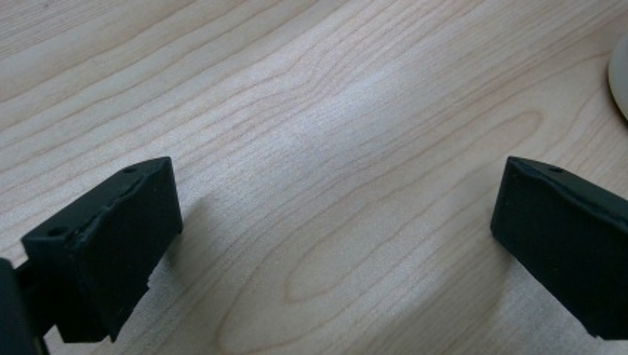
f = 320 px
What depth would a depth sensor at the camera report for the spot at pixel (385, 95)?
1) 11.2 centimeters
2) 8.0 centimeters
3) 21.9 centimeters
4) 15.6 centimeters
1) 11.2 centimeters

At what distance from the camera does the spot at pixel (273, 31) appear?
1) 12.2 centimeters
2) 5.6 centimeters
1) 12.2 centimeters

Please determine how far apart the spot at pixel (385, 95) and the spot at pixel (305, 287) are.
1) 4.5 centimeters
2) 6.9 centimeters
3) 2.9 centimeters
2) 6.9 centimeters

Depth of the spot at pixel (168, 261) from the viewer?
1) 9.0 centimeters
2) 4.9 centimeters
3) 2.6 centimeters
1) 9.0 centimeters

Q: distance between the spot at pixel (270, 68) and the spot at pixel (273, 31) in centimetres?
1.8 centimeters.

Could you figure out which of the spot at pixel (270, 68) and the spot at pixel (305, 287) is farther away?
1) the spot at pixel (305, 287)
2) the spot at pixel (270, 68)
2) the spot at pixel (270, 68)

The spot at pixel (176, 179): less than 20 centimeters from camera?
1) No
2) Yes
2) Yes

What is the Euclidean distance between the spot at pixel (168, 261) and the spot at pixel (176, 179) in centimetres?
2.5 centimeters.

